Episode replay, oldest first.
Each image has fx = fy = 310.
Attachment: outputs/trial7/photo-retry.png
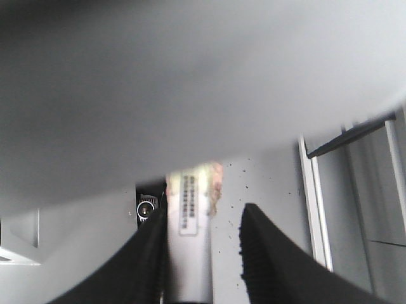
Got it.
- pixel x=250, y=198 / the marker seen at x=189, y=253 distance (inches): 39.3
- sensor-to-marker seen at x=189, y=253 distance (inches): 3.8
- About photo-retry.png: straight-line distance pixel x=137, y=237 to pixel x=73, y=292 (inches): 1.0
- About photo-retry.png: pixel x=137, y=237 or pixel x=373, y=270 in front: pixel x=137, y=237
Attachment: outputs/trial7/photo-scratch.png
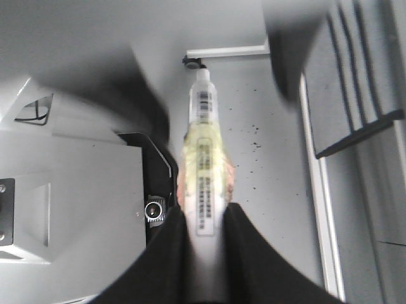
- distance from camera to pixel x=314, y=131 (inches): 25.0
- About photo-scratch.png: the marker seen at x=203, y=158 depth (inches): 4.7
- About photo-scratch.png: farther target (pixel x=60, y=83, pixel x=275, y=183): pixel x=275, y=183
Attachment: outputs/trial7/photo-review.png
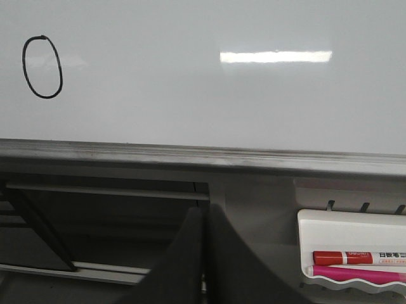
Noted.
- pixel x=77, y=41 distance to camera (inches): 11.4
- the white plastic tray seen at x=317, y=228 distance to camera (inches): 15.2
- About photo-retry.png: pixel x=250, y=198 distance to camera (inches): 42.1
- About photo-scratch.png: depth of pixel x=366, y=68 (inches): 16.5
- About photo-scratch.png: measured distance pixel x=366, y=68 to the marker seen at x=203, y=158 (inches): 15.2
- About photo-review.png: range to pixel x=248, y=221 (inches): 16.9
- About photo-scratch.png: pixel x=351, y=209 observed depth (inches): 40.0
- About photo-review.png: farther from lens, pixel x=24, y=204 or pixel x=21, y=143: pixel x=24, y=204
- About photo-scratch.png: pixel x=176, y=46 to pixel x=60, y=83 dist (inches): 39.1
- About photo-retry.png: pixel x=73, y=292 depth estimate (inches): 2.6
